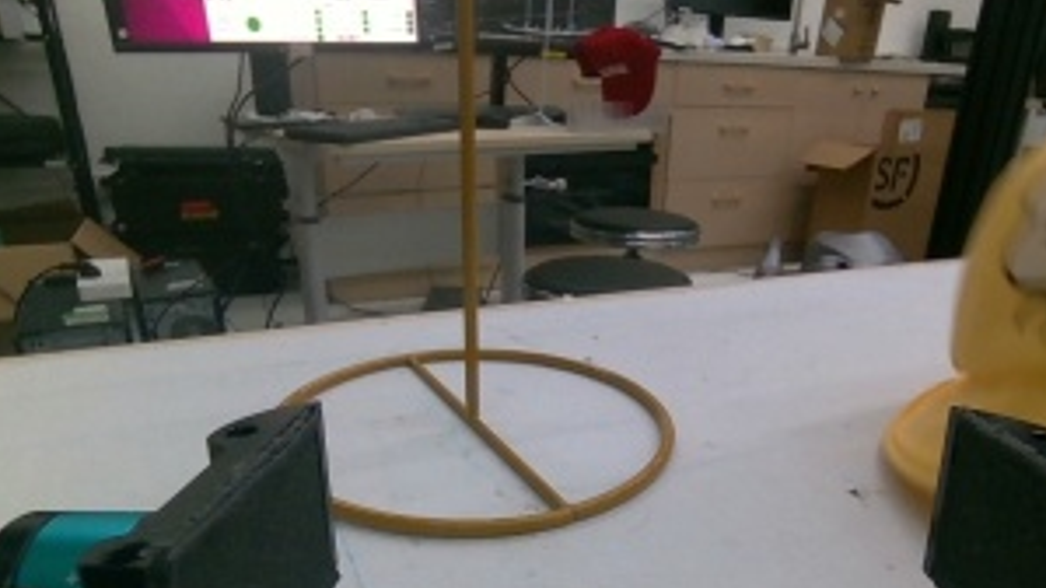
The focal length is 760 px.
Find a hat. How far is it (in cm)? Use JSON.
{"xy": [613, 54], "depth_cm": 172.0}
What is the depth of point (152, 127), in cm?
265.6
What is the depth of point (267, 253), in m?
2.55
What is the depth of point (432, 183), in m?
2.40
